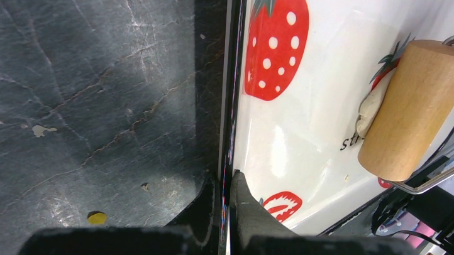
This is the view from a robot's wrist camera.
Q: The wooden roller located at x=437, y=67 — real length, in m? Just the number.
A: 0.102
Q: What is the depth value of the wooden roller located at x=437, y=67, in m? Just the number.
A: 0.164
